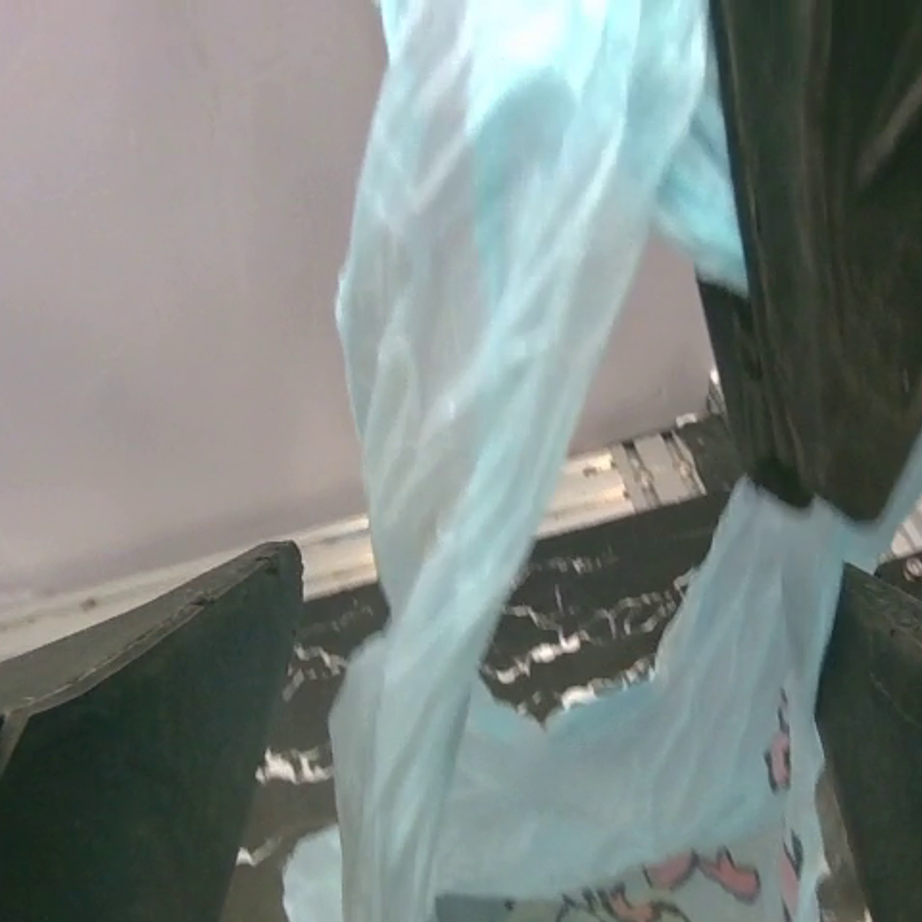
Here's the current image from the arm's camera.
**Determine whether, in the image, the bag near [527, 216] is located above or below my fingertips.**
above

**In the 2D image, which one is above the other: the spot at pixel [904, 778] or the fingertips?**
the fingertips

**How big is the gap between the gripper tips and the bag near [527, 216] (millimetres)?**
77 millimeters

